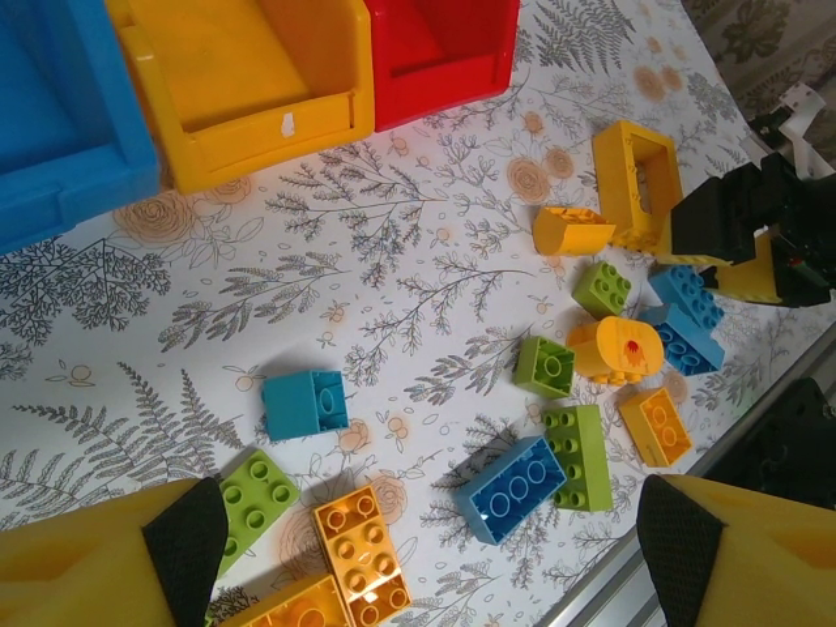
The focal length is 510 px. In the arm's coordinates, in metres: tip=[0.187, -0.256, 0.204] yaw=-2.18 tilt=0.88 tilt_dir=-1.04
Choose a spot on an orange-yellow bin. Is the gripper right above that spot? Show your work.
Orange-yellow bin: pixel (251, 85)
Spot straight below the gripper: (265, 491)
Error right in the image ≈ -0.029 m
Error up in the image ≈ 0.234 m
Image right, in the arm's axes = (cos(yaw), sin(yaw)) = (cos(-2.18), sin(-2.18)) = (-0.572, -0.820)
Image up, in the arm's axes = (-sin(yaw), cos(yaw)) = (0.820, -0.572)
Move = error right · image right + error up · image up = -0.029 · (-0.572, -0.820) + 0.234 · (0.820, -0.572) = (0.208, -0.110) m
Target = tip + move = (0.187, -0.256) + (0.208, -0.110) = (0.395, -0.366) m
Distance to move = √(0.208² + (-0.110)²) = 0.235 m
Lined up (within 0.02 m)? 0.235 ≥ 0.02, so no
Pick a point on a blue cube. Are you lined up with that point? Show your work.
Blue cube: pixel (303, 401)
Spot straight below the gripper: (265, 491)
Error right in the image ≈ 0.012 m
Error up in the image ≈ 0.041 m
Image right, in the arm's axes = (cos(yaw), sin(yaw)) = (cos(-2.18), sin(-2.18)) = (-0.572, -0.820)
Image up, in the arm's axes = (-sin(yaw), cos(yaw)) = (0.820, -0.572)
Move = error right · image right + error up · image up = 0.012 · (-0.572, -0.820) + 0.041 · (0.820, -0.572) = (0.027, -0.033) m
Target = tip + move = (0.187, -0.256) + (0.027, -0.033) = (0.214, -0.289) m
Distance to move = √(0.027² + (-0.033)²) = 0.043 m
Lined up (within 0.02 m)? 0.043 ≥ 0.02, so no
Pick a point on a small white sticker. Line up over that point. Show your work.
Small white sticker: pixel (289, 127)
Spot straight below the gripper: (265, 491)
Error right in the image ≈ -0.009 m (measured in the arm's xy plane; from this camera angle, the point appears right of the landing spot)
Error up in the image ≈ 0.184 m
Image right, in the arm's axes = (cos(yaw), sin(yaw)) = (cos(-2.18), sin(-2.18)) = (-0.572, -0.820)
Image up, in the arm's axes = (-sin(yaw), cos(yaw)) = (0.820, -0.572)
Move = error right · image right + error up · image up = -0.009 · (-0.572, -0.820) + 0.184 · (0.820, -0.572) = (0.156, -0.098) m
Target = tip + move = (0.187, -0.256) + (0.156, -0.098) = (0.343, -0.354) m
Distance to move = √(0.156² + (-0.098)²) = 0.184 m
Lined up to begin with (within 0.02 m)? 0.184 ≥ 0.02, so no
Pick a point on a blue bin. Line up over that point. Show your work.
Blue bin: pixel (71, 169)
Spot straight below the gripper: (265, 491)
Error right in the image ≈ -0.096 m
Error up in the image ≈ 0.125 m
Image right, in the arm's axes = (cos(yaw), sin(yaw)) = (cos(-2.18), sin(-2.18)) = (-0.572, -0.820)
Image up, in the arm's axes = (-sin(yaw), cos(yaw)) = (0.820, -0.572)
Move = error right · image right + error up · image up = -0.096 · (-0.572, -0.820) + 0.125 · (0.820, -0.572) = (0.157, 0.007) m
Target = tip + move = (0.187, -0.256) + (0.157, 0.007) = (0.344, -0.249) m
Distance to move = √(0.157² + 0.007²) = 0.157 m
Lined up to begin with (within 0.02 m)? 0.157 ≥ 0.02, so no
